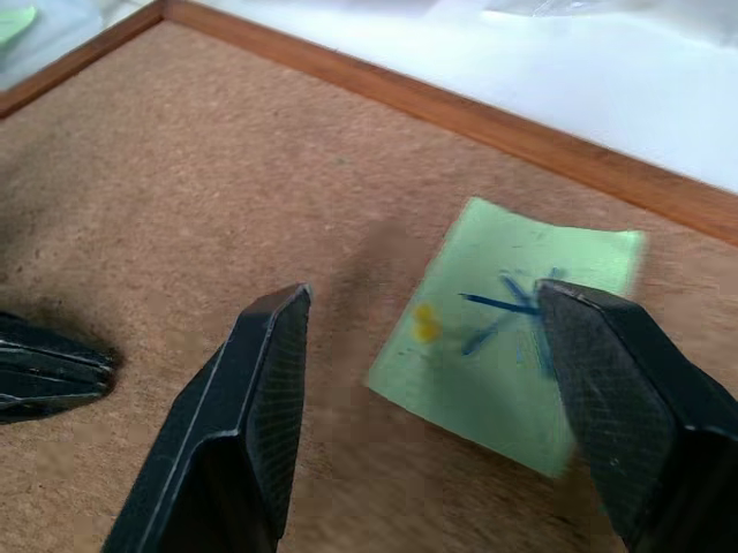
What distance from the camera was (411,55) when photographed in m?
0.229

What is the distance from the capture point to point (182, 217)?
0.164 m

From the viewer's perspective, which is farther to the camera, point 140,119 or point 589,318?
point 140,119

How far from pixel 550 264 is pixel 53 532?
14.9cm

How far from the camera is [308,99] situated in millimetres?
194

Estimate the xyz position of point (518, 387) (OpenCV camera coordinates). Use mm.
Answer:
(40, 29, 115)

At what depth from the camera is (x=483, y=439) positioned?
110mm

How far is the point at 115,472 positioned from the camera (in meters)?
0.116

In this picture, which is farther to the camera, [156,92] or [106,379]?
[156,92]

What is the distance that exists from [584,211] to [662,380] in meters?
0.094

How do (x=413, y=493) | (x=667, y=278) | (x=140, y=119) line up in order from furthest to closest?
(x=140, y=119), (x=667, y=278), (x=413, y=493)

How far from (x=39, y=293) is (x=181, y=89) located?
4.44 inches

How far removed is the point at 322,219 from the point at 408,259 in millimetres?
34

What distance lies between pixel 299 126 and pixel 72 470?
0.141 m

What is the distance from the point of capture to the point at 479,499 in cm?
10.3

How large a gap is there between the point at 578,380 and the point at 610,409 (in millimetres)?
15

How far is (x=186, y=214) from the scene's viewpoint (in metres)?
0.165

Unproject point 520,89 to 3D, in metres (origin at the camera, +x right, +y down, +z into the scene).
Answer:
(0.071, -0.084, 0.203)

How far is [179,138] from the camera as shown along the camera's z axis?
19.0 centimetres

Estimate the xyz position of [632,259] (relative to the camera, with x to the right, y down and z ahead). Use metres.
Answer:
(0.079, -0.005, 0.131)

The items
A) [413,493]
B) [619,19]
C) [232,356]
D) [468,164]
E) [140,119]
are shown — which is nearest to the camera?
[232,356]

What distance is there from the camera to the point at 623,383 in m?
0.068
